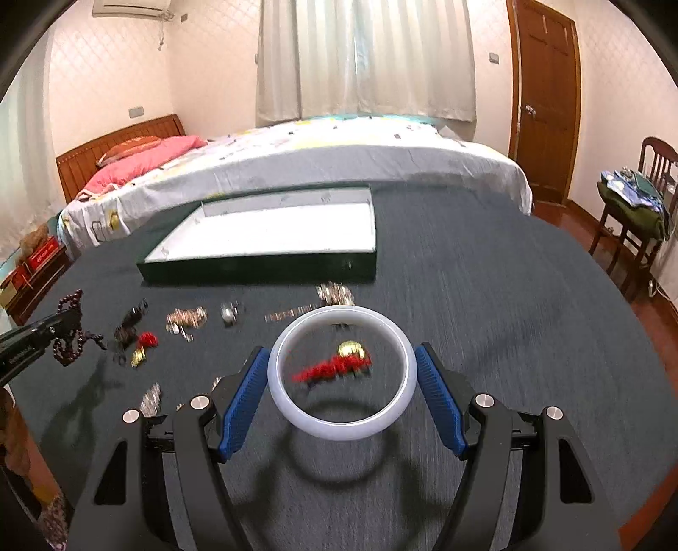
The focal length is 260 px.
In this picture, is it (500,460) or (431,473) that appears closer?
(500,460)

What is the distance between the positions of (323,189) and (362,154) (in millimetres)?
207

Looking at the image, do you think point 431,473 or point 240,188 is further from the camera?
point 240,188

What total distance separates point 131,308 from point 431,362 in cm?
35.1

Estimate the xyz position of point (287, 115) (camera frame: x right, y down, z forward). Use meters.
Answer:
(-0.420, -1.289, 1.643)

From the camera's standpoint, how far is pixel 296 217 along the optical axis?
0.400 metres

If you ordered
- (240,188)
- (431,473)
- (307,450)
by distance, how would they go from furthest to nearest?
(240,188) > (307,450) > (431,473)

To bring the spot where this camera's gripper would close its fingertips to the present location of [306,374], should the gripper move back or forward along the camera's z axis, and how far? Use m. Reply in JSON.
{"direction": "forward", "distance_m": 0.053}

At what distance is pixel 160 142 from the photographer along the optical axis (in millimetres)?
1182

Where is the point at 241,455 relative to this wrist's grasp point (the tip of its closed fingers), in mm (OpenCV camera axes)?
(-68, 77, 6)

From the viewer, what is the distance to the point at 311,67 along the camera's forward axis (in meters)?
1.362

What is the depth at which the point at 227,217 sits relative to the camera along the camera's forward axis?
43.3 centimetres

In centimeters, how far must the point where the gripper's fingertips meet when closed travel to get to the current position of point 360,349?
7.1

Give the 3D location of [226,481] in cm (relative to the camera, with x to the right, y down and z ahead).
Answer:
(-7.4, 12.7, 11.9)

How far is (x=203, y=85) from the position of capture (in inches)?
58.40

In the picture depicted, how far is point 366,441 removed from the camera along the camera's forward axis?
0.143 m

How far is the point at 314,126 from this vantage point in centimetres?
120.9

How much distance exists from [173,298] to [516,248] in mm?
457

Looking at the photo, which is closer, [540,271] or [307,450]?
[307,450]

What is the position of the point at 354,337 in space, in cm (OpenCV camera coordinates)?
(1.0, 4.4, 21.2)

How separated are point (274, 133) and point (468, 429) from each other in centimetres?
143.6

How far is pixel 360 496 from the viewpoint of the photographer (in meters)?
0.114

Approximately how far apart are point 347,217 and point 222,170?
0.453m

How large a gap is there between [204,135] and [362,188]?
2186mm

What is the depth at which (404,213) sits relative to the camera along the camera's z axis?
405 mm

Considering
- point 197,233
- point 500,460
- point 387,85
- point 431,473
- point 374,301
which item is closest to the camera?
point 500,460

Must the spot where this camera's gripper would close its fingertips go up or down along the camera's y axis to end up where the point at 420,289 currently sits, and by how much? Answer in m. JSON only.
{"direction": "up", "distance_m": 0.032}
